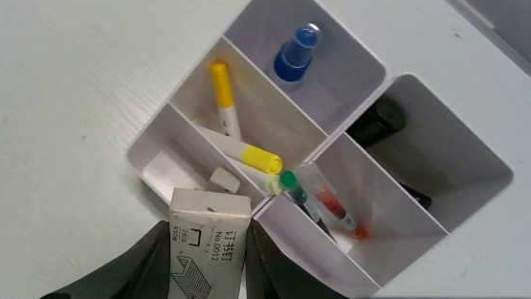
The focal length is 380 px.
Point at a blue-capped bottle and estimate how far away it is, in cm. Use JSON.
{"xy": [289, 66], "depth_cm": 24.2}
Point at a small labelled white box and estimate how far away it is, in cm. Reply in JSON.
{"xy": [209, 222], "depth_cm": 13.7}
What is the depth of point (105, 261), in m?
0.319
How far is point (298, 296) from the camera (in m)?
0.076
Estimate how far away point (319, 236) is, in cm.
26.0
